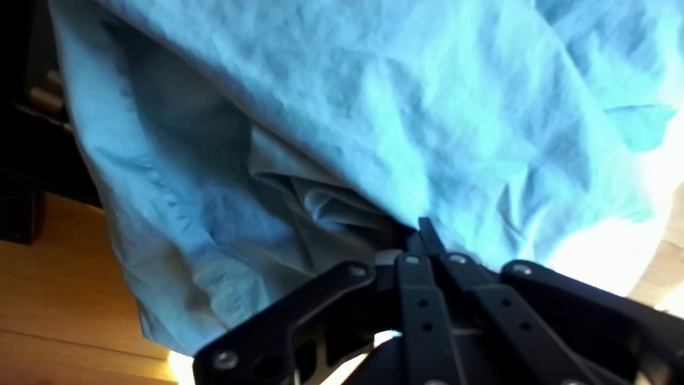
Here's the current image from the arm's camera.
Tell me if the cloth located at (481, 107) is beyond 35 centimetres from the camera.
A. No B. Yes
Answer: A
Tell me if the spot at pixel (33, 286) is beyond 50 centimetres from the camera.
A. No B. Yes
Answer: A
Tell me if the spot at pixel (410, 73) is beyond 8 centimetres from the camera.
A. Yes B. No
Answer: A
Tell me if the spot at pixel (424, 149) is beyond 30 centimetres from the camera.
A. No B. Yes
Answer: A
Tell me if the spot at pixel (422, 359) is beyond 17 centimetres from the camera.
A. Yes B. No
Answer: B
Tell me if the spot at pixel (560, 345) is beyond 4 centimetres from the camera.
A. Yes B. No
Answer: A
